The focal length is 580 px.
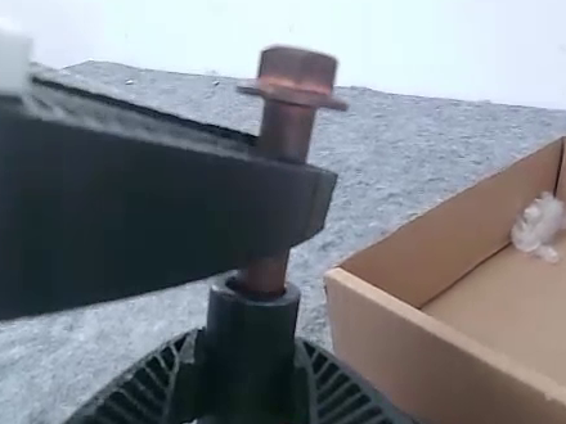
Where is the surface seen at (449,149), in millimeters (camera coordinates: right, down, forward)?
(109, -41, 381)

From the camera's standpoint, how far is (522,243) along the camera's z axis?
250mm

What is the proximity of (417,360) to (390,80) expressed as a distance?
385mm

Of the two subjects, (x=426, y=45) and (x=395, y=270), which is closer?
(x=395, y=270)

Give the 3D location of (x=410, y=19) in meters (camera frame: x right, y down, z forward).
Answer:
(0.103, -0.155, 0.473)

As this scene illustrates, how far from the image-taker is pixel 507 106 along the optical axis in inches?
17.54

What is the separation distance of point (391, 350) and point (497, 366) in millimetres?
36

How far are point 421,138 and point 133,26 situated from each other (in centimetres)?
43.0

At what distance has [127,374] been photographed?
0.10 m

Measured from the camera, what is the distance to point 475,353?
0.464ft

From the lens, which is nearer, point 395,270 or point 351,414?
point 351,414

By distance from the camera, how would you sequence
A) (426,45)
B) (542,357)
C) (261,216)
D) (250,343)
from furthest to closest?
(426,45), (542,357), (250,343), (261,216)

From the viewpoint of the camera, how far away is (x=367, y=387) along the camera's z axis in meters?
0.10

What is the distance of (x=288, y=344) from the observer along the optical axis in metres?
0.11

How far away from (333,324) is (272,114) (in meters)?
0.10

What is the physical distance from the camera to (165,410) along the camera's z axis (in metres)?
0.10

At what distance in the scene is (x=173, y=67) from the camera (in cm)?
67.9

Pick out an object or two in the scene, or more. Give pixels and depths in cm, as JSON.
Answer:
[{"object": "sleeve", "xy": [243, 401], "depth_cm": 11.1}]
